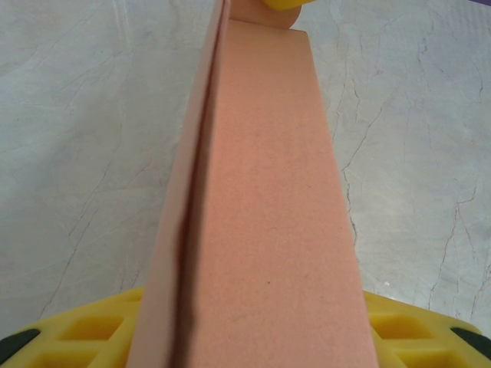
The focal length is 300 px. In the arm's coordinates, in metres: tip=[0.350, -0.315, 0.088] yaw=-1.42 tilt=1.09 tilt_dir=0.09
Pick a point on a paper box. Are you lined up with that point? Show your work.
Paper box: at (261, 215)
Spot straight below the gripper: (243, 298)
Error right in the picture ≈ -0.002 m
Error up in the picture ≈ 0.002 m
Picture right, in the arm's axes = (cos(yaw), sin(yaw)) = (cos(-1.42), sin(-1.42)) = (0.150, -0.989)
Picture up, in the arm's axes = (-sin(yaw), cos(yaw)) = (0.989, 0.150)
Move = error right × picture right + error up × picture up = -0.002 × (0.150, -0.989) + 0.002 × (0.989, 0.150) = (0.002, 0.002) m
Goal = tip + move = (0.350, -0.315) + (0.002, 0.002) = (0.352, -0.313) m
Length of the move = √(0.002² + 0.002²) = 0.003 m
Lined up (within 0.02 m)? 0.003 < 0.02, so yes
